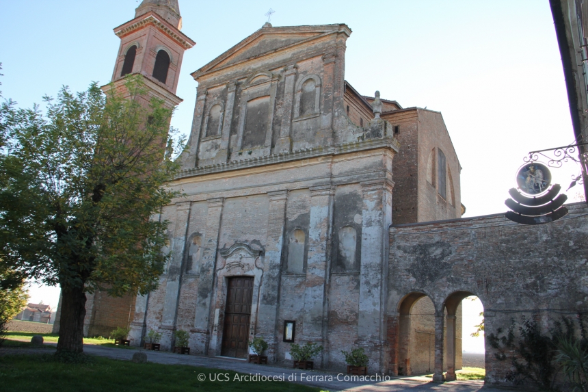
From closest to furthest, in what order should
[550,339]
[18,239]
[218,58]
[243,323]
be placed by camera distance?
[18,239]
[550,339]
[243,323]
[218,58]

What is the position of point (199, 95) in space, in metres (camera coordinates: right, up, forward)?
(-5.08, 5.39, 24.62)

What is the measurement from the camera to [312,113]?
66.2ft

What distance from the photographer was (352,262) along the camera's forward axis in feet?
55.6

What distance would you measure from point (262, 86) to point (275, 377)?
14221 mm

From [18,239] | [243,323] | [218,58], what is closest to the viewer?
[18,239]

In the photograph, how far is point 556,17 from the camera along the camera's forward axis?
6805 millimetres

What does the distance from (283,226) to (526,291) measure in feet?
30.1

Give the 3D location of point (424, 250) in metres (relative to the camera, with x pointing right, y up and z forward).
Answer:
(4.52, -1.86, 15.84)

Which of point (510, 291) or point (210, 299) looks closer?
point (510, 291)

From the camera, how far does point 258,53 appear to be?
76.2 feet

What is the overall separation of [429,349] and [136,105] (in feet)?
49.6

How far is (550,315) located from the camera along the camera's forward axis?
1315cm

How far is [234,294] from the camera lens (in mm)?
19672

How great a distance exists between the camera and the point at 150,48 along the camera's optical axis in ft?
92.8

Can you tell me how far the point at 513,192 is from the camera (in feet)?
24.6

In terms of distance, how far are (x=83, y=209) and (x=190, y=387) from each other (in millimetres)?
5233

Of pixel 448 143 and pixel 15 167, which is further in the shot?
pixel 448 143

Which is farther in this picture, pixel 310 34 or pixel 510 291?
pixel 310 34

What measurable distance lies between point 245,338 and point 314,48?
43.0 feet

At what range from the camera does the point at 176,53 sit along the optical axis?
98.3 ft

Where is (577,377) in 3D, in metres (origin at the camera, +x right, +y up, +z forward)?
(7.21, -4.63, 11.67)

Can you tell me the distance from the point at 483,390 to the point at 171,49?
2613 cm
